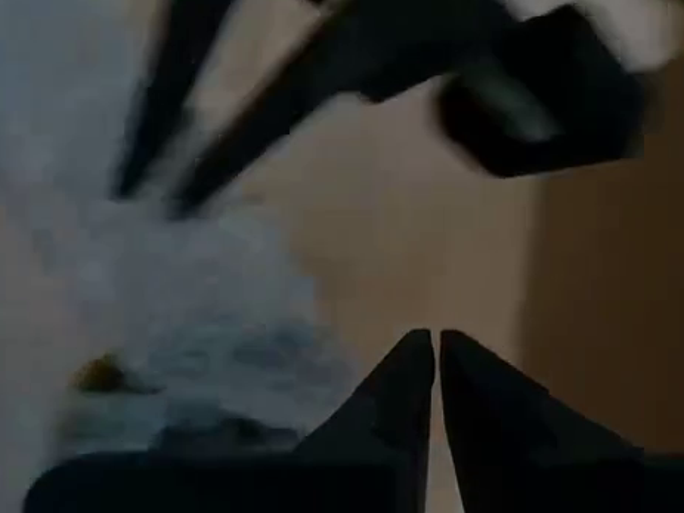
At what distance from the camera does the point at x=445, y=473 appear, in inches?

11.8in

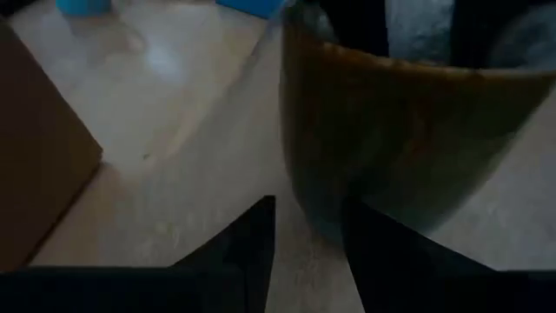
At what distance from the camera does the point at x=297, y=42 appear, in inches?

3.5in

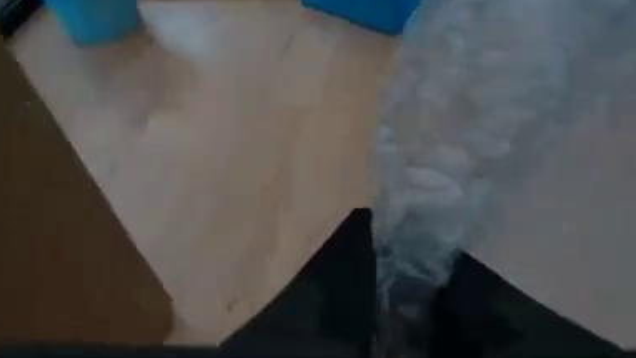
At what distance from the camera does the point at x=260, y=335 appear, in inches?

2.4in

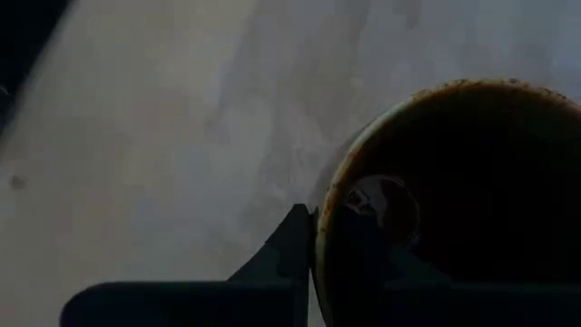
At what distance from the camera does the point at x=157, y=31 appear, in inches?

8.0in

